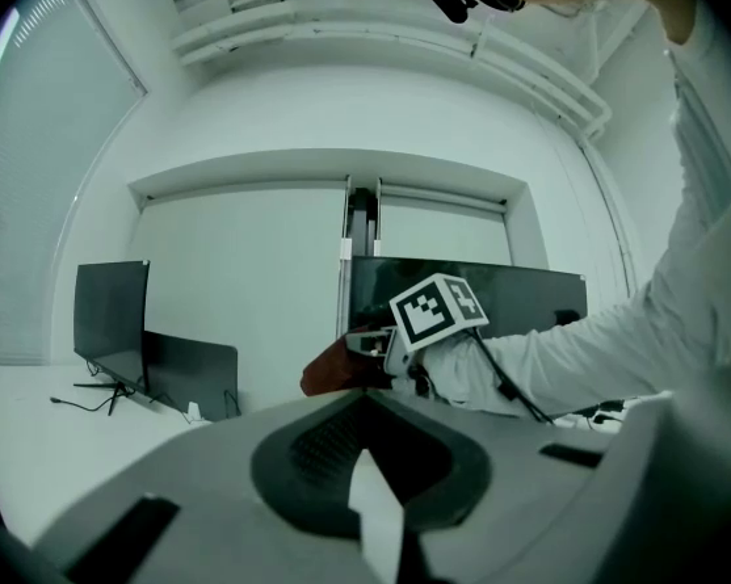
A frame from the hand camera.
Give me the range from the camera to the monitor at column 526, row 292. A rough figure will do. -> I'd estimate 36 centimeters.
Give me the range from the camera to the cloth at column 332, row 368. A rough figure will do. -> I'd estimate 30 centimeters.
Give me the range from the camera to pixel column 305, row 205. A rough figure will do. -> I'd estimate 81 centimeters.
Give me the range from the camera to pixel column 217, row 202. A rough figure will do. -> I'd estimate 78 centimeters.
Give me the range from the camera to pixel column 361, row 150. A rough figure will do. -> I'd estimate 70 centimeters.
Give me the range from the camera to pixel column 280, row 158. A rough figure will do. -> I'd estimate 72 centimeters.
